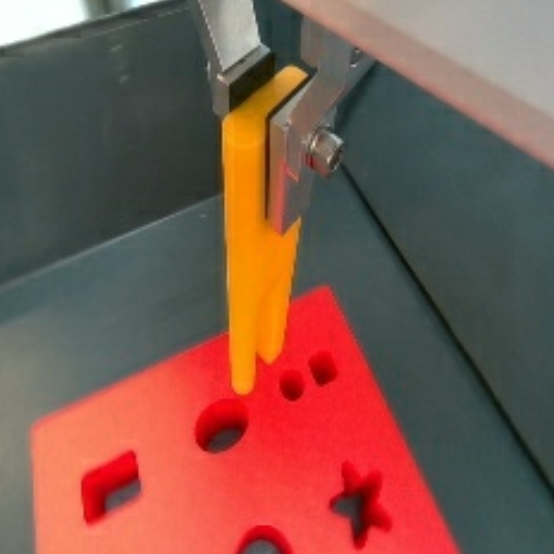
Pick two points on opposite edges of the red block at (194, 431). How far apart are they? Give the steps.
Real size ≈ 24.4 cm
Edges: (34, 431), (397, 431)
Size in pixels = 397 - 34 = 363 px
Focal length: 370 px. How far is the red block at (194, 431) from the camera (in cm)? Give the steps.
Distance from the camera = focal length · real size / size in pixels = 370 · 24.4 / 363 = 24.9 cm
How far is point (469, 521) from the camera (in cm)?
26.8
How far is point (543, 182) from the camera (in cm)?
29.2
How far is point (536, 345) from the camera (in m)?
0.287
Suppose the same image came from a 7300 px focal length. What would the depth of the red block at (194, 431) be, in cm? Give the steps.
Distance from the camera = focal length · real size / size in pixels = 7300 · 24.4 / 363 = 490.7 cm
